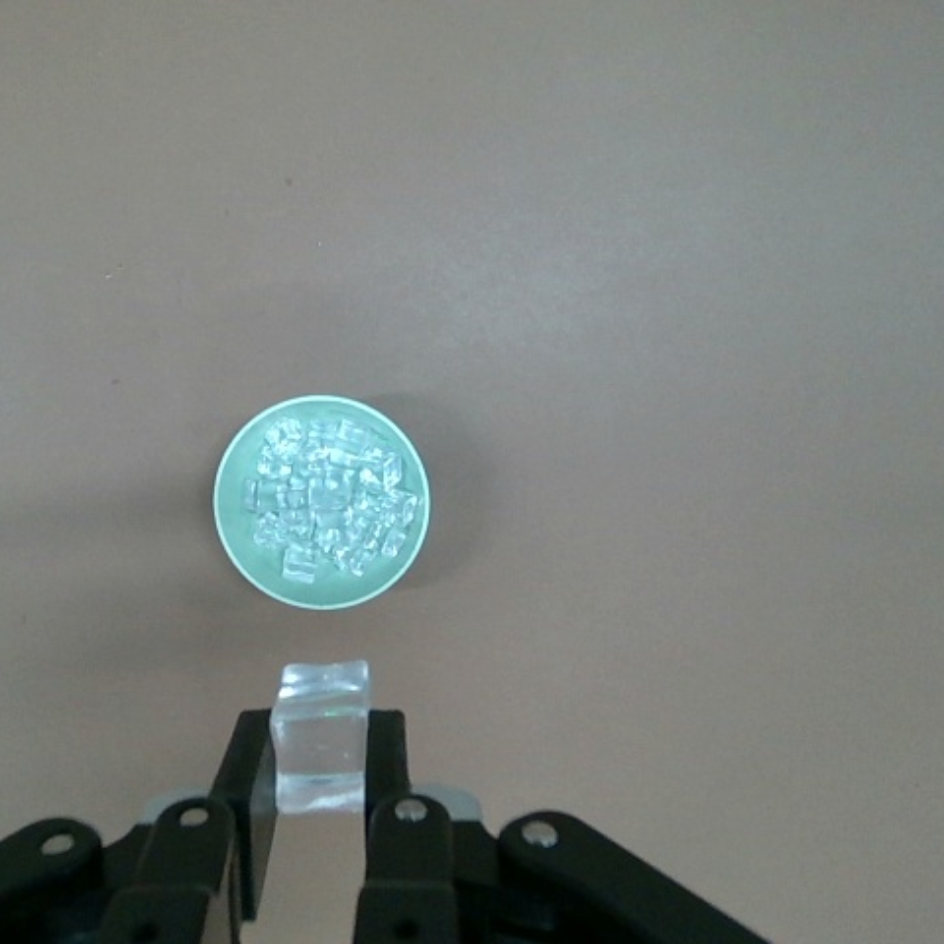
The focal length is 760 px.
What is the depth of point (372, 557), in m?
0.499
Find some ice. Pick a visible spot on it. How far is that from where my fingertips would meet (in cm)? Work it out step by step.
Where the fingertips would meet: at (320, 752), depth ≈ 16.4 cm
Ice: at (319, 718), depth ≈ 14.6 cm
Forward = object depth - fingertip depth = 14.6 - 16.4 = -1.8 cm
Right of the fingertips ≈ 0.1 cm
Down from the fingertips ≈ -1.3 cm
Total distance = √(forward² + right² + down²) = √((-1.8)² + 0.1² + (-1.3)²) = 2.2 cm
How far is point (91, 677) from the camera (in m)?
0.550
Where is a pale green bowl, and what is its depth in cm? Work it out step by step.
Pixel: (337, 590)
Edge pixels: (213, 502), (429, 502)
Span in pixels = 429 - 213 = 216 px
Real span ≈ 13.6 cm
Depth = focal length × real span / span in pixels = 760 × 13.6 / 216 = 47.9 cm
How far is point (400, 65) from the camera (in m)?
0.485
